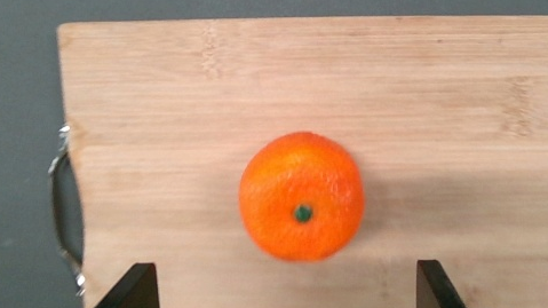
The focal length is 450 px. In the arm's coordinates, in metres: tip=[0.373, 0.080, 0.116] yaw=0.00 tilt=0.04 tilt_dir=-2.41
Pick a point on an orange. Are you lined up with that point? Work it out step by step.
Orange: pixel (303, 195)
Spot straight below the gripper: (299, 234)
Offset right in the image ≈ 0.003 m
Offset up in the image ≈ 0.020 m
Image right, in the arm's axes = (cos(yaw), sin(yaw)) = (cos(0.00), sin(0.00)) = (1.000, 0.000)
Image up, in the arm's axes = (-sin(yaw), cos(yaw)) = (0.000, 1.000)
Move = offset right × image right + offset up × image up = 0.003 × (1.000, 0.000) + 0.020 × (0.000, 1.000) = (0.003, 0.020) m
New position = tip + move = (0.373, 0.080) + (0.003, 0.020) = (0.376, 0.100) m
Distance to move = √(0.003² + 0.020²) = 0.02022 m
Lined up (within 0.02 m)? 0.02022 ≥ 0.02, so no
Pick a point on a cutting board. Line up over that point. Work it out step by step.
Cutting board: pixel (497, 141)
Spot straight below the gripper: (299, 234)
Offset right in the image ≈ 0.116 m
Offset up in the image ≈ 0.036 m
Image right, in the arm's axes = (cos(yaw), sin(yaw)) = (cos(0.00), sin(0.00)) = (1.000, 0.000)
Image up, in the arm's axes = (-sin(yaw), cos(yaw)) = (0.000, 1.000)
Move = offset right × image right + offset up × image up = 0.116 × (1.000, 0.000) + 0.036 × (0.000, 1.000) = (0.116, 0.036) m
New position = tip + move = (0.373, 0.080) + (0.116, 0.036) = (0.489, 0.116) m
Distance to move = √(0.116² + 0.036²) = 0.121 m
Lined up before moving (within 0.02 m)? 0.121 ≥ 0.02, so no
